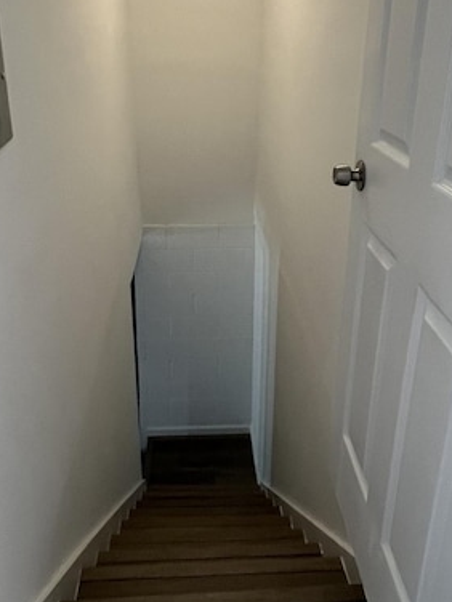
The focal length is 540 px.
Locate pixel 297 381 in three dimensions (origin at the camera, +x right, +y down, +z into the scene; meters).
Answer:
(0.33, 0.35, 2.64)

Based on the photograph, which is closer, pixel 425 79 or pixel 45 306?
pixel 425 79

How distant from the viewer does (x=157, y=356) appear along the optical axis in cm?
424

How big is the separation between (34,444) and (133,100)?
8.08 feet

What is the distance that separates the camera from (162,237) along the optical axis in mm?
3823

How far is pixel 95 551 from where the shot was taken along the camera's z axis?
7.47ft

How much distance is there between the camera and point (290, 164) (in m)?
2.40

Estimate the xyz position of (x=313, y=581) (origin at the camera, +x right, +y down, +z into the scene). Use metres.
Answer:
(0.26, 0.82, 1.78)

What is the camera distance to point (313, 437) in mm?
2326

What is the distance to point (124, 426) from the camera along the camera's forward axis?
9.96ft

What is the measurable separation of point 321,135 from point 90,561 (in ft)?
5.77

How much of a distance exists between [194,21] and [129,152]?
0.96 metres

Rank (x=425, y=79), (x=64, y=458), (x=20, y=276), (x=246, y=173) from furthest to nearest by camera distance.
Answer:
(x=246, y=173), (x=64, y=458), (x=20, y=276), (x=425, y=79)

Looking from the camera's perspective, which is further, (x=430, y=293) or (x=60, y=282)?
(x=60, y=282)

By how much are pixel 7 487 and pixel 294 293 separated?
160 centimetres

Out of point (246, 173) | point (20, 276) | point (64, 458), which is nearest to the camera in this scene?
point (20, 276)

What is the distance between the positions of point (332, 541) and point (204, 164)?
2389mm

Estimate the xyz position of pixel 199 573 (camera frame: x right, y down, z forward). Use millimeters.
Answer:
(-94, 886, 1958)

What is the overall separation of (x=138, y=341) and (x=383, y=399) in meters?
3.10

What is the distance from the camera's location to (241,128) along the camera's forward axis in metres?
3.49

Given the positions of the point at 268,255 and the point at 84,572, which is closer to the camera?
the point at 84,572

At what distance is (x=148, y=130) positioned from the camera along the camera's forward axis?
11.3 feet

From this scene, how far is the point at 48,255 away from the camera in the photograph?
57.3 inches
